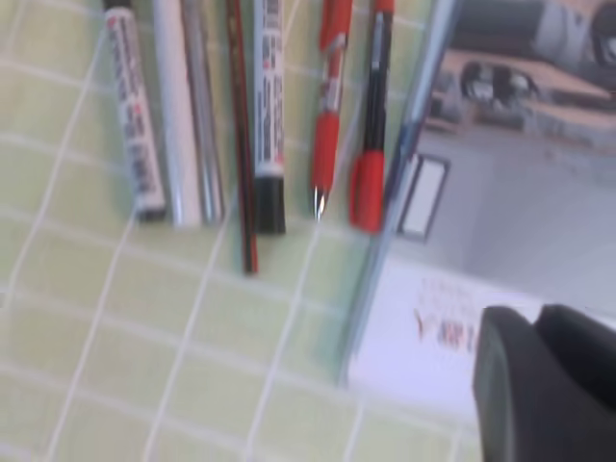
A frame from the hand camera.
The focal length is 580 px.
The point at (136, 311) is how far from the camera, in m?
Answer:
It's roughly 0.302 m from the lens.
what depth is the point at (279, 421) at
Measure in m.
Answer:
Roughly 0.291 m.
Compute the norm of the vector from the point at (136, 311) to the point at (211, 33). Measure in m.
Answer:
Roughly 0.153 m in a straight line.
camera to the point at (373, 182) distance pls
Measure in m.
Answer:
Its depth is about 0.295 m.
